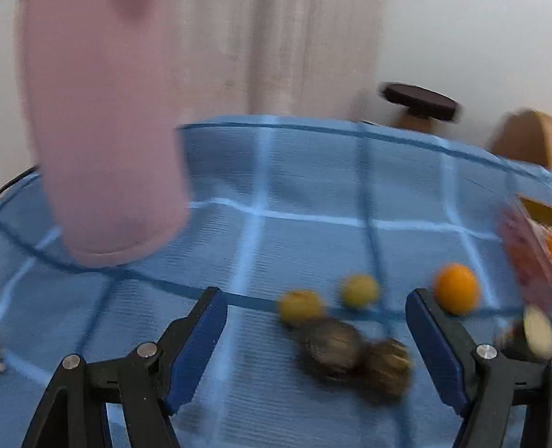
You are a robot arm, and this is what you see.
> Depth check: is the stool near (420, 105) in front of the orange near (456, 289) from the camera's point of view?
No.
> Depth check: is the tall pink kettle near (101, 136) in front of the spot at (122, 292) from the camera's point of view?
Yes.
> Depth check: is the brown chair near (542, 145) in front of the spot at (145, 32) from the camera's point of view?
No.
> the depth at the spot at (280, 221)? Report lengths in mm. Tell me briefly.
The distance between the lens and the spot at (280, 221) is 266 mm.
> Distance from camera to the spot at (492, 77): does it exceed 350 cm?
No.
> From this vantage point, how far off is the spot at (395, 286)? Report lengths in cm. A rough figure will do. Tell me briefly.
The spot at (395, 286) sits 21 cm from the camera.
